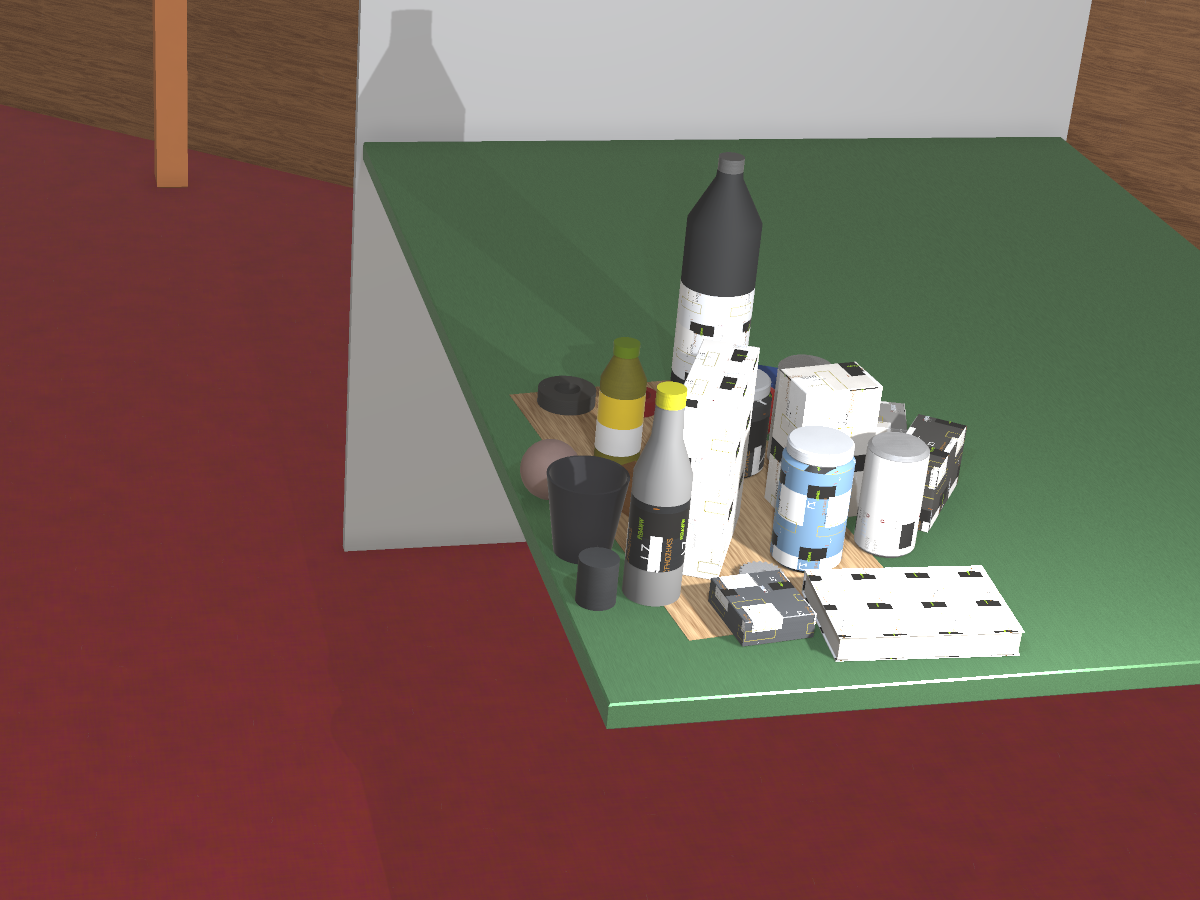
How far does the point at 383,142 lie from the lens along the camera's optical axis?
11.210 ft

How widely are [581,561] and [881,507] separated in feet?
1.130

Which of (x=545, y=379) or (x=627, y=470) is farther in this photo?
(x=545, y=379)

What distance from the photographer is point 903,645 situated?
2.196 m

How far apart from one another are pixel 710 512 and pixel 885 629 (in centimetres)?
21.8

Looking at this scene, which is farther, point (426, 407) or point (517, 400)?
point (426, 407)

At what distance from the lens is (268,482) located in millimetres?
3931

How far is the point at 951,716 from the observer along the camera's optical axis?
3.436 meters

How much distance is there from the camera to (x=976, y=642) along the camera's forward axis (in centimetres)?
221.0

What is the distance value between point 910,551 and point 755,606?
253 millimetres

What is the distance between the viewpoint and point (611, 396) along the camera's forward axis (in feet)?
8.134

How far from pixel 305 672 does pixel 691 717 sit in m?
1.392

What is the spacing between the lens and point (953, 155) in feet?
11.724

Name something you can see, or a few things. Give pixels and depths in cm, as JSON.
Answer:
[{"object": "bottle", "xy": [621, 404], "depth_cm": 248.0}, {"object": "can", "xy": [891, 494], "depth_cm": 234.3}]

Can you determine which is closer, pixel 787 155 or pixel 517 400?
pixel 517 400

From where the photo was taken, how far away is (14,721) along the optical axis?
323.0 centimetres

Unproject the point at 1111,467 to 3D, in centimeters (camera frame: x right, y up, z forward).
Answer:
(60.1, -2.1, 261.9)

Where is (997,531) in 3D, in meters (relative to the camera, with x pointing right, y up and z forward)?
(0.438, -0.090, 2.456)
